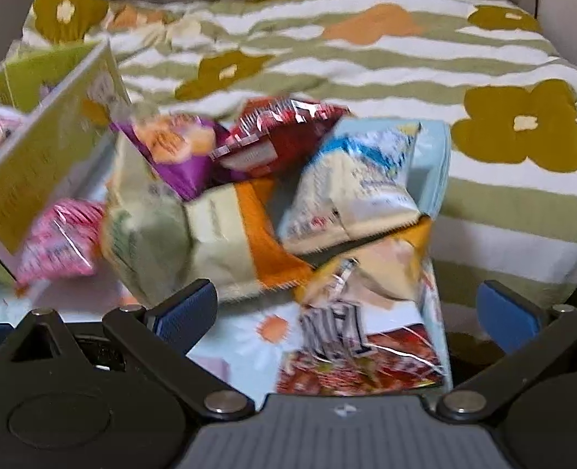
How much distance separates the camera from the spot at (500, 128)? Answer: It's roughly 0.646 m from the lens.
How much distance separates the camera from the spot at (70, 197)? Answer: It's roughly 0.440 m from the lens.
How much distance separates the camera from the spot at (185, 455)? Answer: It's roughly 0.051 m from the lens.
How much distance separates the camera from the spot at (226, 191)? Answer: It's roughly 0.325 m from the lens.
